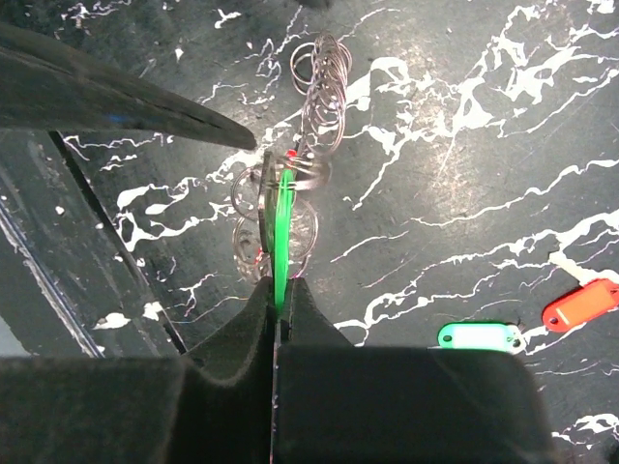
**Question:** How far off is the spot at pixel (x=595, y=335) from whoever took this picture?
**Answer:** Approximately 28 centimeters.

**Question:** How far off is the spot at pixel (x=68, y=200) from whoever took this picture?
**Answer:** Approximately 29 centimeters.

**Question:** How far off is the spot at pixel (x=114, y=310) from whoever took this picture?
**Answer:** Approximately 31 centimeters.

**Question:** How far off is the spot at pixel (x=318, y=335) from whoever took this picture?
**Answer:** Approximately 9 centimeters.

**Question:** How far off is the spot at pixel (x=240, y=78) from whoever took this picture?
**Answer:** Approximately 25 centimeters.

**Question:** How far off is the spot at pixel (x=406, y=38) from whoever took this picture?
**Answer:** Approximately 23 centimeters.

